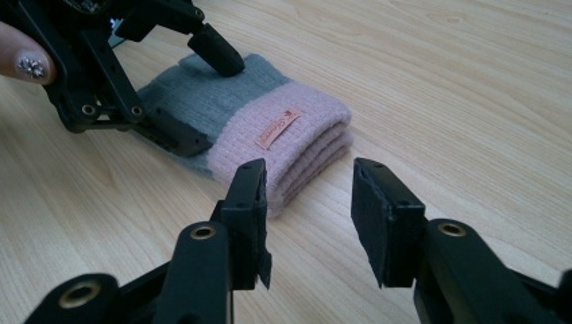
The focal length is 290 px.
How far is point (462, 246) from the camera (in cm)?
6.2
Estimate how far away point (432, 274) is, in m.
0.067
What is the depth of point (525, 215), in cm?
16.4
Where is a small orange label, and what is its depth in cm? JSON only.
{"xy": [277, 127], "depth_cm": 16.7}
